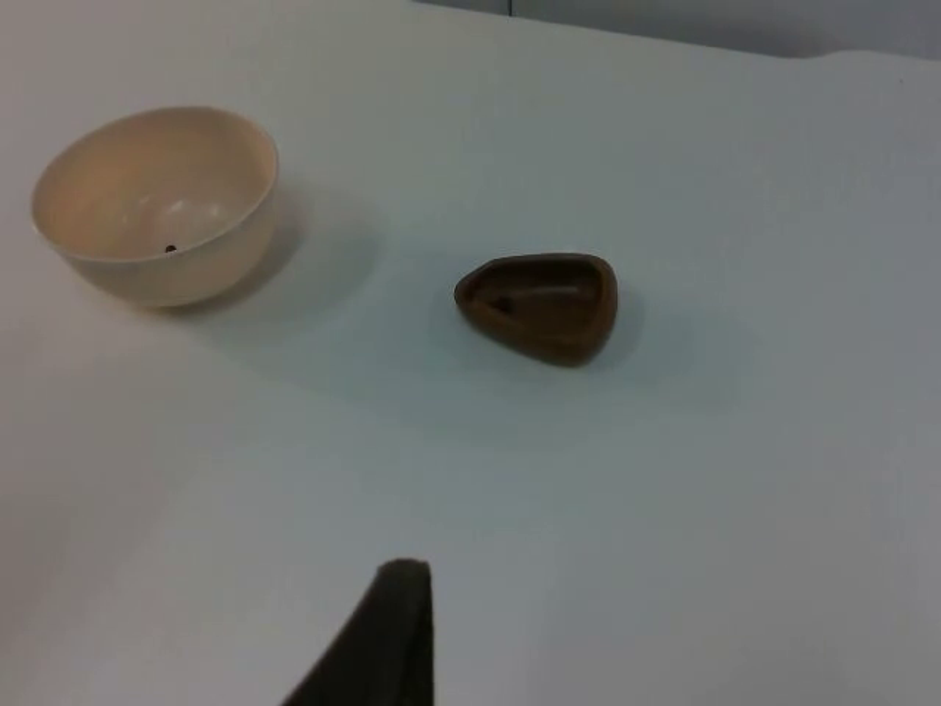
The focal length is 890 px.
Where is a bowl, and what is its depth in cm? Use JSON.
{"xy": [158, 205], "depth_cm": 60.3}
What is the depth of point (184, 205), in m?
0.61
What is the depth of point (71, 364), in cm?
53.8
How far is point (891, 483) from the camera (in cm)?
44.7
